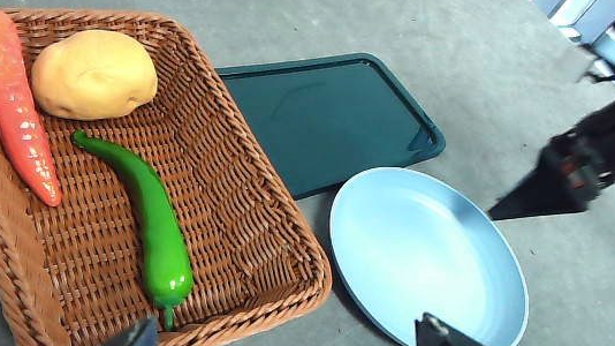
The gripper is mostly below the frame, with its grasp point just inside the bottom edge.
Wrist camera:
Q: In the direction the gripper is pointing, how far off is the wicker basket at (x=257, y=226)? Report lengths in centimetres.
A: 25.1
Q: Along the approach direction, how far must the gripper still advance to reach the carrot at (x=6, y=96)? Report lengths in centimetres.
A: 23.7
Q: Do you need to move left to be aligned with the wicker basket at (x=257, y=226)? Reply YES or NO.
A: YES
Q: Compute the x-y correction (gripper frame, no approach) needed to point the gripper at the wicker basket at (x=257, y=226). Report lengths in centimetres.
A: left by 2.3, down by 6.5
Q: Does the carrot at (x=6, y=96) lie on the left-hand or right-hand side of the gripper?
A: left
